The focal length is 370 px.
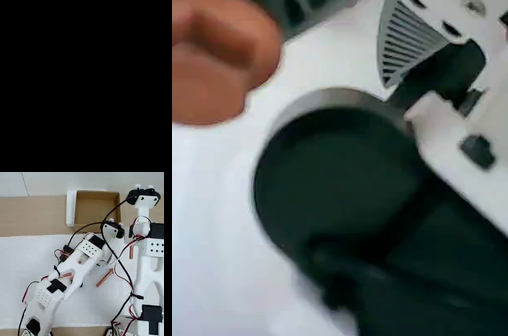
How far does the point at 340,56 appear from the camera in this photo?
0.884 feet

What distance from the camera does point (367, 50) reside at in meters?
0.269

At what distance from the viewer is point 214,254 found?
27.5 cm

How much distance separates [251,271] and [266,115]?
0.114 meters

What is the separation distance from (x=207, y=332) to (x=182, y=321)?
0.020m

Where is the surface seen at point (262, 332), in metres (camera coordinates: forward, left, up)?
(0.274, 0.056, -0.118)

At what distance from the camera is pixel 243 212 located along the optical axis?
274 mm

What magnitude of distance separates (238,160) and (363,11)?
0.141m

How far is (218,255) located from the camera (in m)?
0.275

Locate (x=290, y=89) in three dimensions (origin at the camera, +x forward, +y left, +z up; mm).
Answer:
(271, 36, 57)

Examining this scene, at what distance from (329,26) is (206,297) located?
0.216 metres

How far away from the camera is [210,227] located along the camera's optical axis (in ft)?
0.903

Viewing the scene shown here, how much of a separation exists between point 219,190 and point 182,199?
2.8cm

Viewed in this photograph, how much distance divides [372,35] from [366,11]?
1.8 cm

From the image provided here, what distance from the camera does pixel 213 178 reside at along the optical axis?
0.275 metres

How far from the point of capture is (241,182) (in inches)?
10.78

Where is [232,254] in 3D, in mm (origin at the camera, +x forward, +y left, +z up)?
(275, 78, -63)

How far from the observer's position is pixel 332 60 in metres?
0.270
